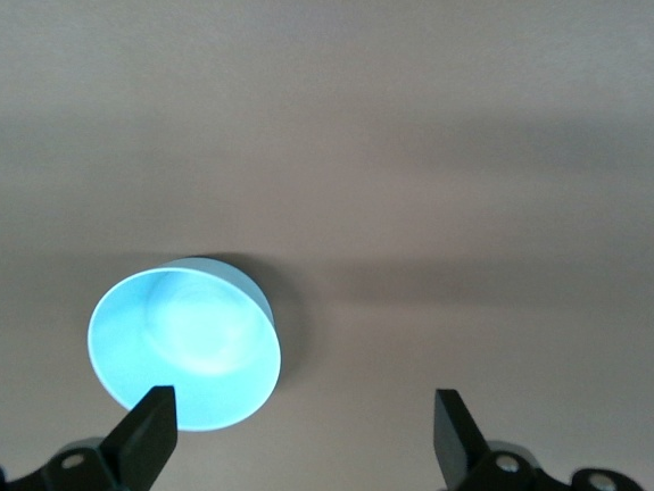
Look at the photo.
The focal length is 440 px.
How long would a straight line from the point at [547, 344] to the blue bowl located at [182, 344] be? (Unit: millimetres) A rough figure will do.
That's roughly 266 millimetres.

